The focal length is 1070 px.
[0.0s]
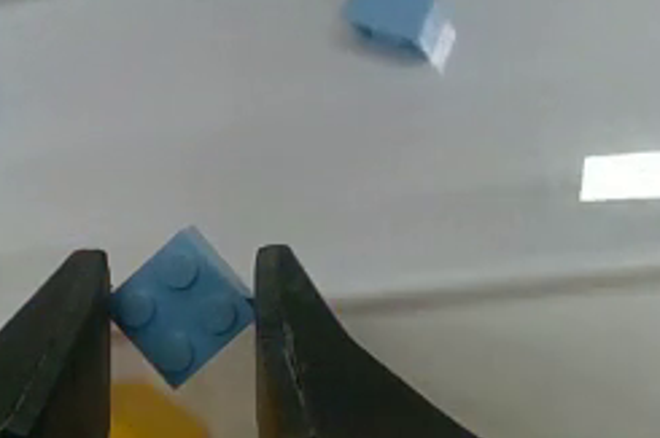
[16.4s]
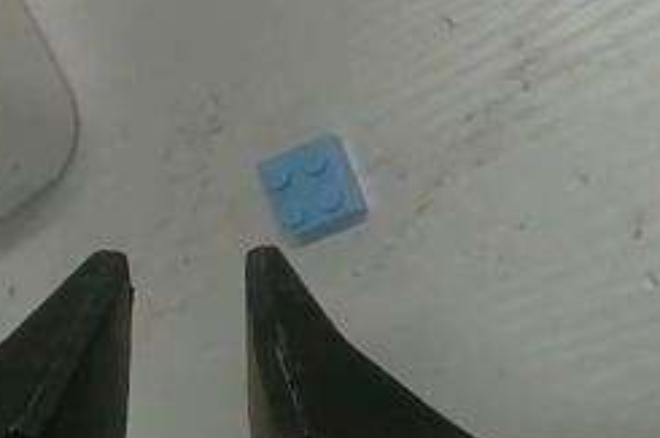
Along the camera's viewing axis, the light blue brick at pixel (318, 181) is 0.206 metres out.
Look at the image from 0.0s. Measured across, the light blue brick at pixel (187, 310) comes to 0.017 metres.
